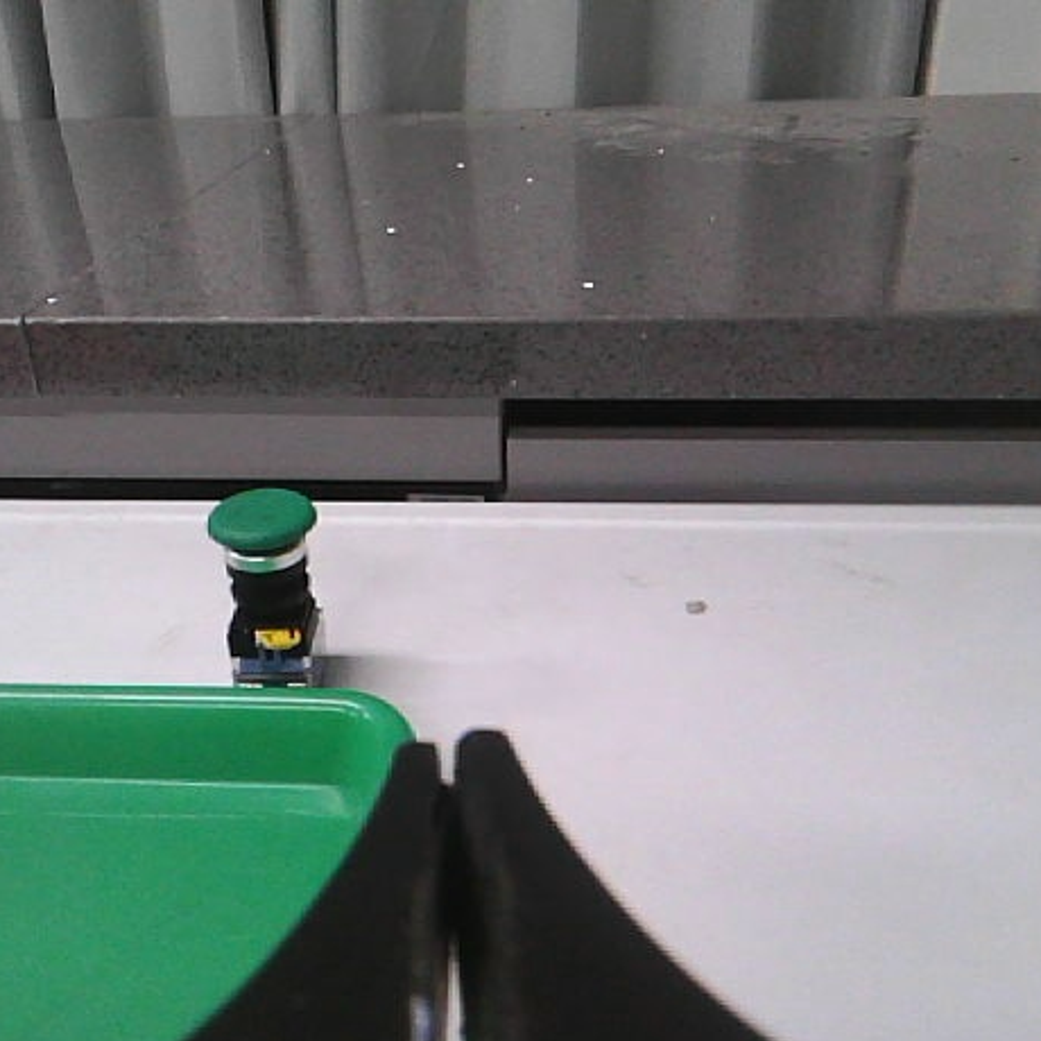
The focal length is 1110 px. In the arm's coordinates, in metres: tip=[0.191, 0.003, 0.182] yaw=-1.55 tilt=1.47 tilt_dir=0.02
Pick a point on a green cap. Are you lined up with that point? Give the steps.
Green cap: pixel (259, 521)
Where the gripper would land if lowered vertically: below the image
Gap right in the image ≈ -0.071 m
Gap up in the image ≈ 0.259 m
Image right, in the arm's axes = (cos(yaw), sin(yaw)) = (cos(-1.55), sin(-1.55)) = (0.021, -1.000)
Image up, in the arm's axes = (-sin(yaw), cos(yaw)) = (1.000, 0.021)
Move = gap right · image right + gap up · image up = -0.071 · (0.021, -1.000) + 0.259 · (1.000, 0.021) = (0.258, 0.076) m
Goal = tip + move = (0.191, 0.003) + (0.258, 0.076) = (0.449, 0.079) m
Length of the move = √(0.258² + 0.076²) = 0.269 m
Lined up (within 0.02 m)? 0.269 ≥ 0.02, so no
